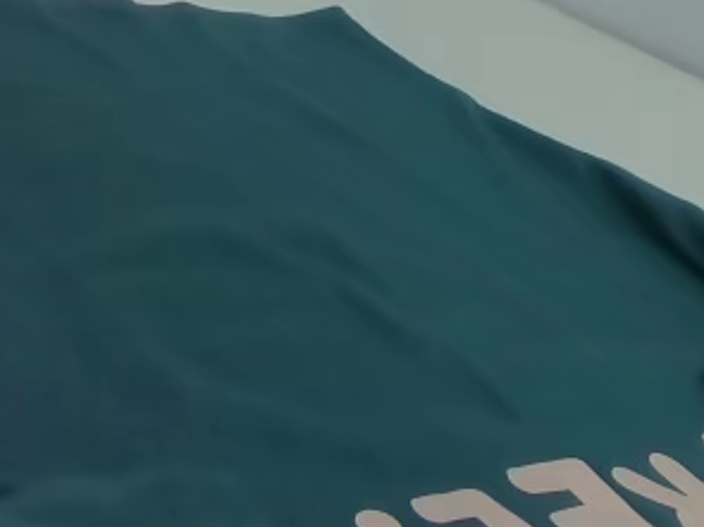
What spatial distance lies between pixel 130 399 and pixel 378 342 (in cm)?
10.7

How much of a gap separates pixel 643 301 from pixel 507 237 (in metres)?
0.067

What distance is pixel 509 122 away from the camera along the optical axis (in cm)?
78.6

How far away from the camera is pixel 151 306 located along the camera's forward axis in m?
0.481

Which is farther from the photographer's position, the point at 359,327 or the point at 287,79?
the point at 287,79

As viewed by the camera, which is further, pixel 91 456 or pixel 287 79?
pixel 287 79

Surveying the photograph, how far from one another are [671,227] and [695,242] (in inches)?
0.72

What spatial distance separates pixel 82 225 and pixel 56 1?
0.945 feet

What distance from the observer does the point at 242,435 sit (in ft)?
1.373

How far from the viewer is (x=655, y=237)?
676mm

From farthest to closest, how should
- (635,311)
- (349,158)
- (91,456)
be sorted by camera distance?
(349,158) → (635,311) → (91,456)

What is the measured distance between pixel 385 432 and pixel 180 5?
0.453 m

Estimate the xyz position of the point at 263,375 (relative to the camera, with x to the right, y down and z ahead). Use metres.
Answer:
(-0.027, 0.035, 0.456)

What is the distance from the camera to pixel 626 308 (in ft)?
1.933

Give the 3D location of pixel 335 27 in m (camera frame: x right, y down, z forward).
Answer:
(-0.010, -0.145, 0.886)

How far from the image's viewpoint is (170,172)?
0.598 metres

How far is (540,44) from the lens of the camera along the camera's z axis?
3.434 feet

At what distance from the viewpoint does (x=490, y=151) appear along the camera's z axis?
740 mm

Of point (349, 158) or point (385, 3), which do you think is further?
point (385, 3)

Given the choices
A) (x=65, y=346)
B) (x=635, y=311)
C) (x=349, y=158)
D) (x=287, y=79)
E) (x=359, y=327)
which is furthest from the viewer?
(x=287, y=79)

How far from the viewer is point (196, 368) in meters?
0.448

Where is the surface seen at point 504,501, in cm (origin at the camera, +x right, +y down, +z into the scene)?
(4.4, 6.8, 42.0)

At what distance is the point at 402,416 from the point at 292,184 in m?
0.192
